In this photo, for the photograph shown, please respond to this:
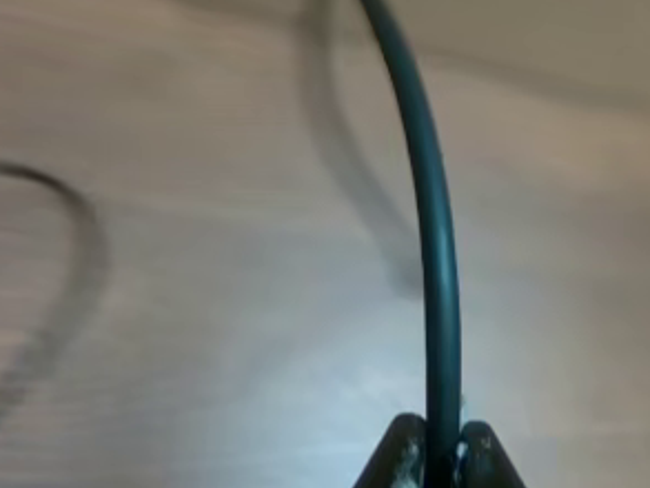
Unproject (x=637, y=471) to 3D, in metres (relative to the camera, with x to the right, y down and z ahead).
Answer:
(0.220, 0.161, 0.487)

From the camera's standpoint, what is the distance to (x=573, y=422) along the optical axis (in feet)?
1.615

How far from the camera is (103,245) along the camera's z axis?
1.596 ft

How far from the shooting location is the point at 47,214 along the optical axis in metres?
0.488

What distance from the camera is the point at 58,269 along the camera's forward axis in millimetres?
478

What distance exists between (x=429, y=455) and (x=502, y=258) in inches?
17.70

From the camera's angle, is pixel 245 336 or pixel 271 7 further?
pixel 271 7

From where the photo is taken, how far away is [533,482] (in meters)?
0.476

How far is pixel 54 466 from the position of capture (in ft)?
1.454

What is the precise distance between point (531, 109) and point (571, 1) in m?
0.105

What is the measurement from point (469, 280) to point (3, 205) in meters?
0.306

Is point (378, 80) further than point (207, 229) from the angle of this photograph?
Yes

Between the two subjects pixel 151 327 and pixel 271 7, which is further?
pixel 271 7

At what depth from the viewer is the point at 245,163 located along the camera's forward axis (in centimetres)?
51.7

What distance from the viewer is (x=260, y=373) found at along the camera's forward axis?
474 millimetres

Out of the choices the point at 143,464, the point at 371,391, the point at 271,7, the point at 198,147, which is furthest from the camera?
the point at 271,7

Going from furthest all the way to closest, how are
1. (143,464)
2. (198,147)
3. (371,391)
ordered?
1. (198,147)
2. (371,391)
3. (143,464)

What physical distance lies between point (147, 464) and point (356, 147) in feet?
0.816

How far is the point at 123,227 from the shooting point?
49.1 cm

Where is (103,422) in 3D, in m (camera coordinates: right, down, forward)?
(-0.125, 0.103, 0.454)

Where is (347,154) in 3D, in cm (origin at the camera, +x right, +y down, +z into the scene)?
(1.8, -6.6, 53.2)

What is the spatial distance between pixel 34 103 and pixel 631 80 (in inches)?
17.52
